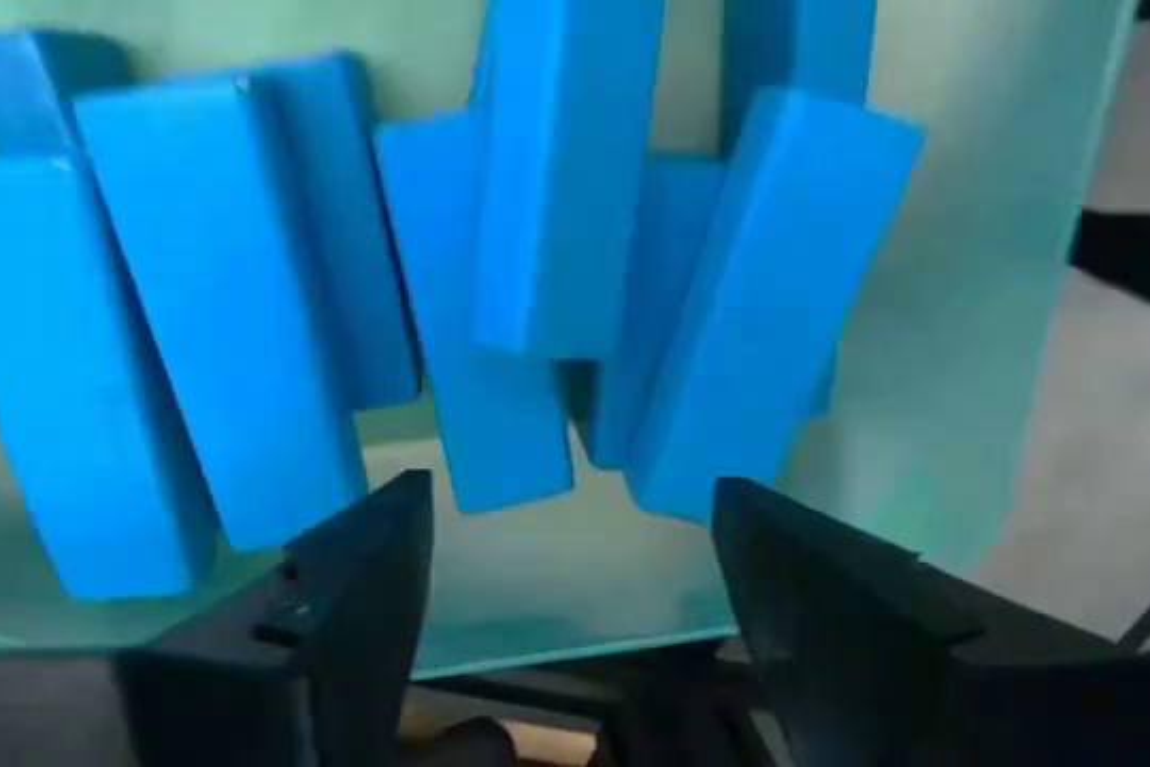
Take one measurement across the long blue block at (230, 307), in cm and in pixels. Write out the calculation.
Actual span ≈ 2.5 cm
Opposite edges: (154, 329), (313, 284)
Apparent span = √((313 - 154)² + (329 - 284)²) = 165 px
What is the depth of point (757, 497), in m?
0.094
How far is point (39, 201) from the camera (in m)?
0.093
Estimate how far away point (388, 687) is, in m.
0.082
